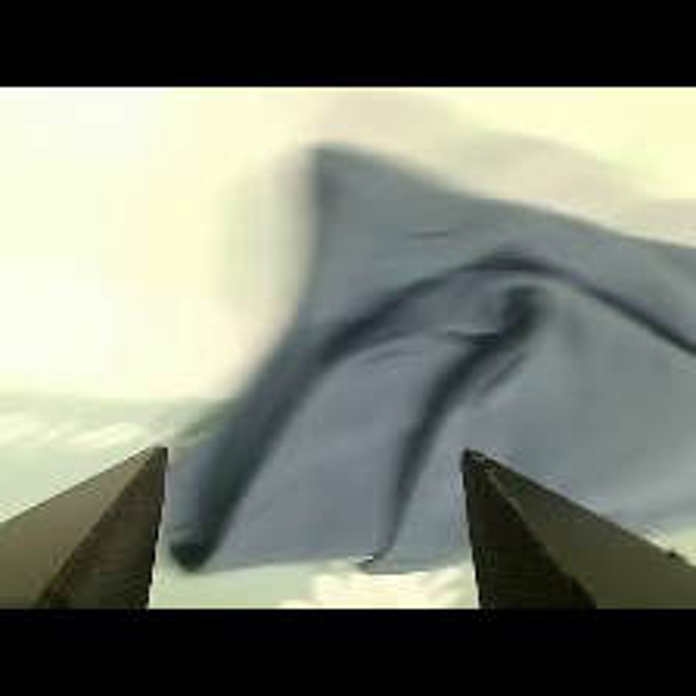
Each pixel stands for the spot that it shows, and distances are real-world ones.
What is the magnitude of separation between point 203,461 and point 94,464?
0.040m

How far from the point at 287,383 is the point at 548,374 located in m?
0.127

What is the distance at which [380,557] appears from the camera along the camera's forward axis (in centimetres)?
35.7

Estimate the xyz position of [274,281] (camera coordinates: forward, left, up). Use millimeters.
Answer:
(256, 17, 27)

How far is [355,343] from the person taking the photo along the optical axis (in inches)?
11.15

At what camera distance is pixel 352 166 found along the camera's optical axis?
24.3cm

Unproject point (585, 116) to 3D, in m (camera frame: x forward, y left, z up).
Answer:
(0.269, -0.094, 0.088)

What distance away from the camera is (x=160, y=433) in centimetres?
27.1

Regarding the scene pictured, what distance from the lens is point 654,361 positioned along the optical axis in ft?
1.183

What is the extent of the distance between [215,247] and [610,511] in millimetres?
286

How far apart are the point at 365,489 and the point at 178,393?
0.341 ft

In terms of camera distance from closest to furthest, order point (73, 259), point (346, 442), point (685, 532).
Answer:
point (73, 259) → point (346, 442) → point (685, 532)

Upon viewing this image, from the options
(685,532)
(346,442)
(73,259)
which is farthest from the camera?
(685,532)

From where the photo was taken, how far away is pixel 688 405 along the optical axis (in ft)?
1.283

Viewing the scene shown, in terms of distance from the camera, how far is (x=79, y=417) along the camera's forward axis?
25.5cm

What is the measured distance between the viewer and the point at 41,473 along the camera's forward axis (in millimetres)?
261

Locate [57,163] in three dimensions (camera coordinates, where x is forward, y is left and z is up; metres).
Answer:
(0.208, 0.074, 0.055)

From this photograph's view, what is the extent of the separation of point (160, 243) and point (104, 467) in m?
0.088

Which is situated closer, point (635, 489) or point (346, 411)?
point (346, 411)

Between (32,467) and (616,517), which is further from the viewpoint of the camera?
(616,517)

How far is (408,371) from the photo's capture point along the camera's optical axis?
30.1 cm

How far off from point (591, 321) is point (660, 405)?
0.086 metres

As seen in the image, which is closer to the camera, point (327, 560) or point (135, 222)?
point (135, 222)
